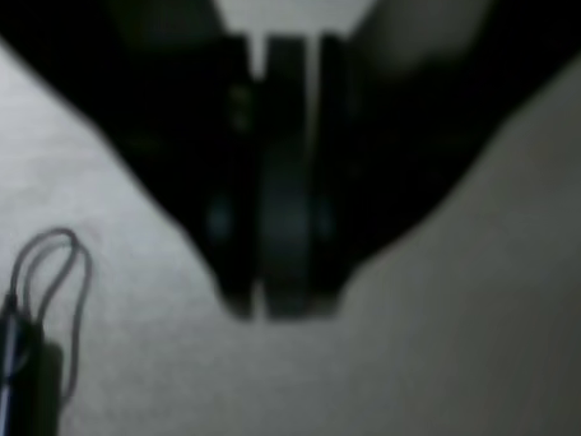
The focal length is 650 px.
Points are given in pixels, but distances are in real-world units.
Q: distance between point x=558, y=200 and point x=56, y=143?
0.721m
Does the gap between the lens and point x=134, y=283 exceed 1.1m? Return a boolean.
false
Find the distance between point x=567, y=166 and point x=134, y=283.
0.670m
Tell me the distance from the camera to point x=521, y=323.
0.854m
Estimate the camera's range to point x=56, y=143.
0.879m
